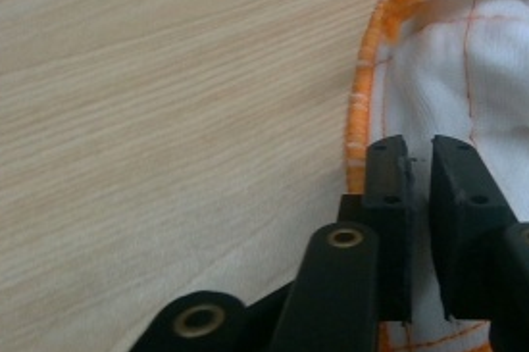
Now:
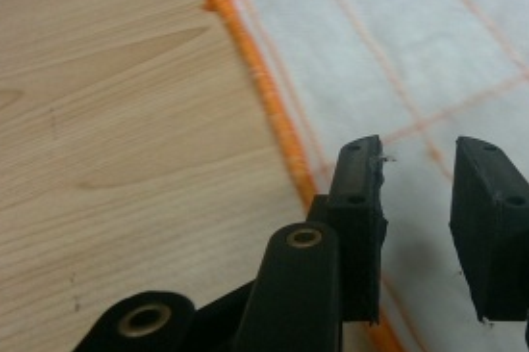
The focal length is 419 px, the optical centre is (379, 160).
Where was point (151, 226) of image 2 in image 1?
[12, 114]
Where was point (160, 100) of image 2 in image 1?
[31, 3]
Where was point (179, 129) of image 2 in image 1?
[49, 28]
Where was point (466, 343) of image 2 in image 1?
[324, 195]
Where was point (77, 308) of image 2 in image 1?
out of view
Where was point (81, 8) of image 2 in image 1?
out of view
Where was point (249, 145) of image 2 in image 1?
[121, 38]
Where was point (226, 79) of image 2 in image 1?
out of view
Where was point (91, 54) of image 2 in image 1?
out of view
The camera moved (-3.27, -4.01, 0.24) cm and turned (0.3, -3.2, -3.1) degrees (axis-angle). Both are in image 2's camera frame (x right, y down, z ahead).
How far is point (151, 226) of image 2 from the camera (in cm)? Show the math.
Match in image 1: (12, 114)
Lens distortion: small
With the camera's turn undone = (12, 114) rotated by (-0.3, 3.2, 3.1) degrees = (54, 100)
Parallax in y = 100 - 226 = -126 px
Pixels from centre = 100 - 160 = -60 px
Depth = (focal length * move down - pixels from centre * move ahead) / parallax = (419 * (-4.01) - (-60) * 0.24) / (-126) = (-1680.19 - (-14.4)) / (-126) = -1665.79 / (-126) = 13.2 cm
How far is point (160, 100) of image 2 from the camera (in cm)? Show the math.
Match in image 1: (31, 3)
Lens distortion: small
With the camera's turn undone = (31, 3) rotated by (-0.3, 3.2, 3.1) degrees = (78, -5)
Parallax in y = -5 - 100 = -105 px
Pixels from centre = -5 - 160 = -165 px
Depth = (focal length * move down - pixels from centre * move ahead) / parallax = (419 * (-4.01) - (-165) * 0.24) / (-105) = (-1680.19 - (-39.6)) / (-105) = -1640.59 / (-105) = 15.6 cm
